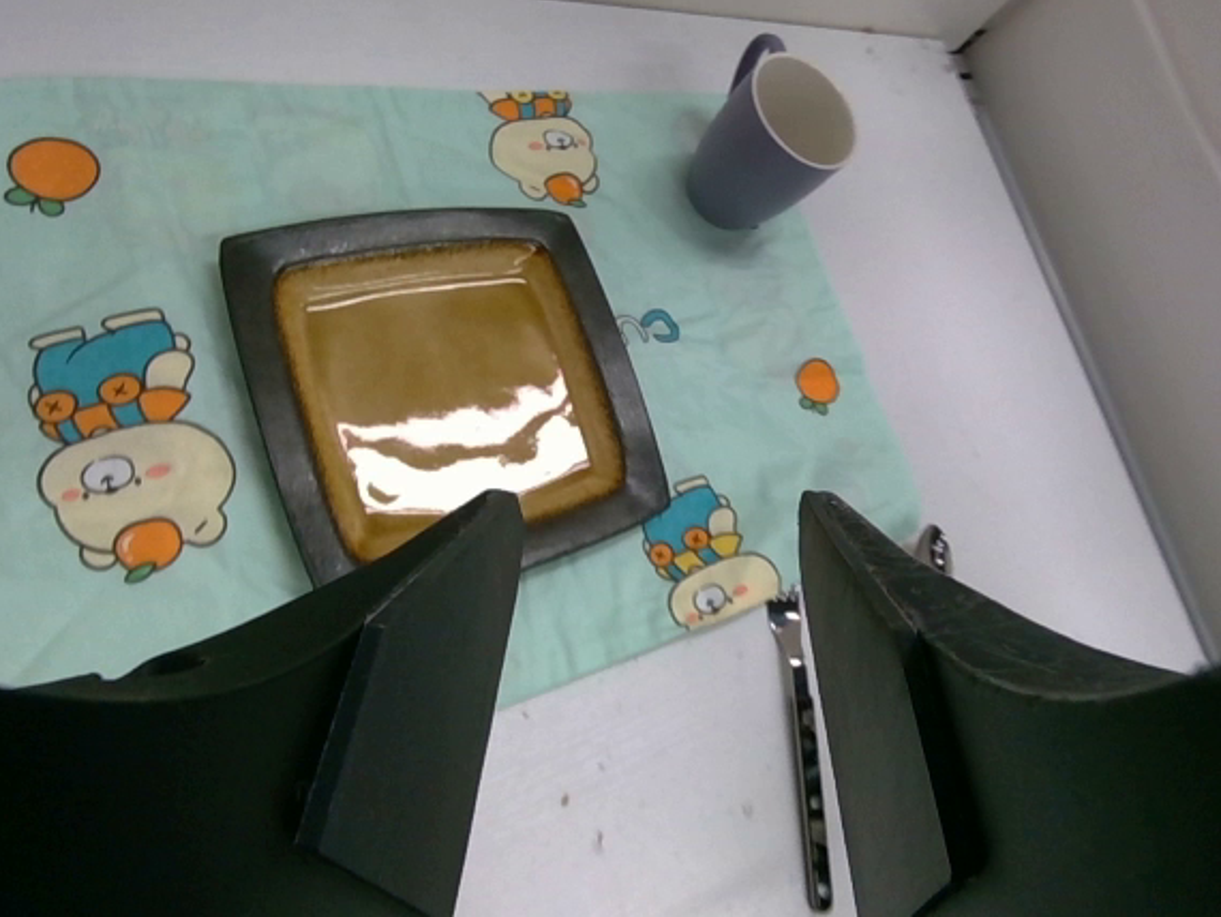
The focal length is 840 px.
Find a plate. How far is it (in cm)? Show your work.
Location: (431, 354)
Edges: (261, 432), (620, 338)
Size in the image = √((620 - 261)² + (432 - 338)²) = 371 px
Actual size ≈ 19.6 cm
Depth = focal length × actual size / size in the image = 840 × 19.6 / 371 = 44.4 cm
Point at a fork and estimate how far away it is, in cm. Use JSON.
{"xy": [782, 611], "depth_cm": 51.3}
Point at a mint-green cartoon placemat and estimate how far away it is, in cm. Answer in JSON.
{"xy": [140, 525], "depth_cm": 36.2}
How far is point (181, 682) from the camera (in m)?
0.065
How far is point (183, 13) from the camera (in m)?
0.445
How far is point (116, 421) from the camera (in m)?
0.369
